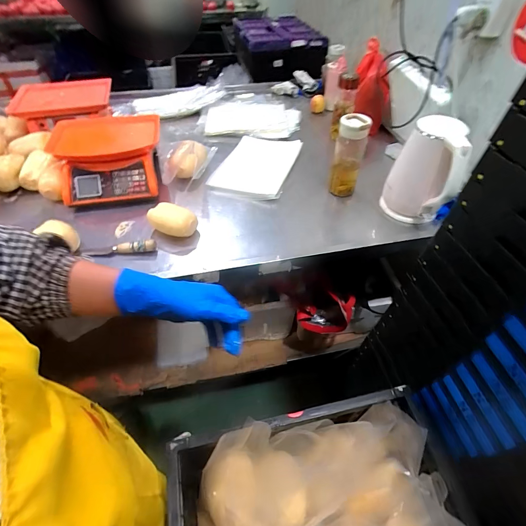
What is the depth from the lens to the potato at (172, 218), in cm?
76.4
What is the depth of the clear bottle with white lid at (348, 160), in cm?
82.1
